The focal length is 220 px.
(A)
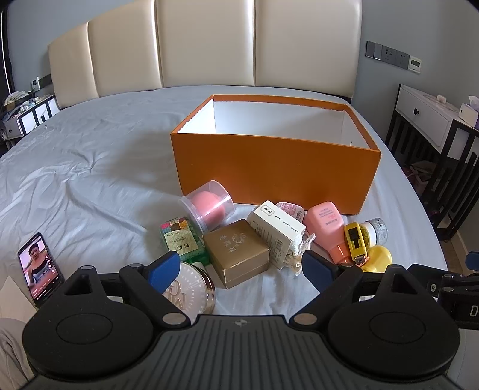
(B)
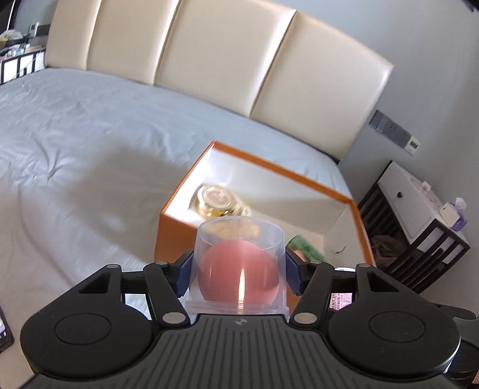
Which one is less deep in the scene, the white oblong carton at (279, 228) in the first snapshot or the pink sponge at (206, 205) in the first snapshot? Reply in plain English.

Going with the white oblong carton.

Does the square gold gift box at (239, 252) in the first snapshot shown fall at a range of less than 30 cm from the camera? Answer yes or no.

yes

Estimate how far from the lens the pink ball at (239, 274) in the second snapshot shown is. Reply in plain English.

Maybe 11.1 cm.

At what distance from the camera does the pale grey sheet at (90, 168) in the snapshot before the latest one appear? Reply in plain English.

Approximately 45.7 cm.

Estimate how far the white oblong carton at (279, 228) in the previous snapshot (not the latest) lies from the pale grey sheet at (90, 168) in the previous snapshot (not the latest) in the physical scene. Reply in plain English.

About 47.8 cm, straight-line.

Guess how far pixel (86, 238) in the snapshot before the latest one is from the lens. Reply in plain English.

30.1 cm from the camera.

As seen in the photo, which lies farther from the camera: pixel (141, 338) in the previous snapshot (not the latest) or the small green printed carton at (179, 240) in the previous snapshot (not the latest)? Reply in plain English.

Farther: the small green printed carton at (179, 240) in the previous snapshot (not the latest)

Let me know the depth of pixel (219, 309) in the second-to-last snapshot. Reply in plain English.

Estimated at 23.1 cm.

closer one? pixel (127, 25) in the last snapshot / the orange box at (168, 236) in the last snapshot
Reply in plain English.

The orange box at (168, 236) in the last snapshot is nearer the lens.

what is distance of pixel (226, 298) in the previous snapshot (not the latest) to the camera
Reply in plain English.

It's about 24.2 cm away.

